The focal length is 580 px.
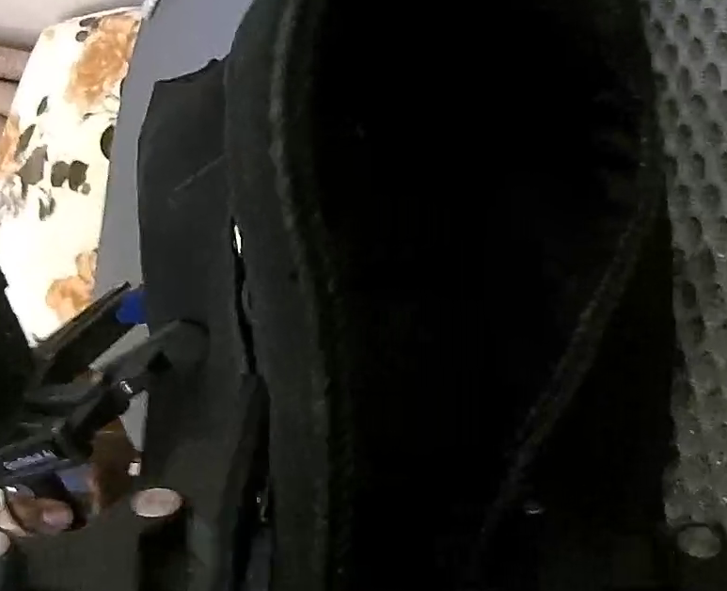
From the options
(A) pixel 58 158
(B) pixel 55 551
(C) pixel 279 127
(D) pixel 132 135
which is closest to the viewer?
(C) pixel 279 127

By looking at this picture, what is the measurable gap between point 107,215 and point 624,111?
779 millimetres

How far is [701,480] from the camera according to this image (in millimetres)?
78

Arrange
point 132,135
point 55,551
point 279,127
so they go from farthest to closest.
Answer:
1. point 132,135
2. point 55,551
3. point 279,127

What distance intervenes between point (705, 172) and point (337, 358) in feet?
0.23

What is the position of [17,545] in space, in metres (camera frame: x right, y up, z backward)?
(-0.052, -0.040, -0.071)

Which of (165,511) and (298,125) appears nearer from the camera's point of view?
(298,125)

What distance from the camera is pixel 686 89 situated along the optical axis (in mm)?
86

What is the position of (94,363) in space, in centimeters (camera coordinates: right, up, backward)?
(-15.5, -4.2, -30.8)

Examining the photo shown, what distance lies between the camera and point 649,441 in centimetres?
8.7

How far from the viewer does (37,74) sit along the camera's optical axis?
91.0 centimetres

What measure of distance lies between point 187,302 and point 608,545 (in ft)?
0.65

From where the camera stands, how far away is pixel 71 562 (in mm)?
70

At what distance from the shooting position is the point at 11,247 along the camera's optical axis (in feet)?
2.86

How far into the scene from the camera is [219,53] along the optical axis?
0.36 metres

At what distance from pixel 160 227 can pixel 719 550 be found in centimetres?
24.0

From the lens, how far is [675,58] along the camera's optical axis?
0.286ft

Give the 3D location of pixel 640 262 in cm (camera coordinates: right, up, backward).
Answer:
(4.8, 0.5, -9.1)

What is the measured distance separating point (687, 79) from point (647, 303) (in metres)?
0.04

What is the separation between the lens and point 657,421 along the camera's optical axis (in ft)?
0.29

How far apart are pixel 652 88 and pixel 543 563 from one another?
8.1 cm

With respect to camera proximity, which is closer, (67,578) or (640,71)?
(67,578)

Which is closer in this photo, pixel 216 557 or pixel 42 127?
pixel 216 557
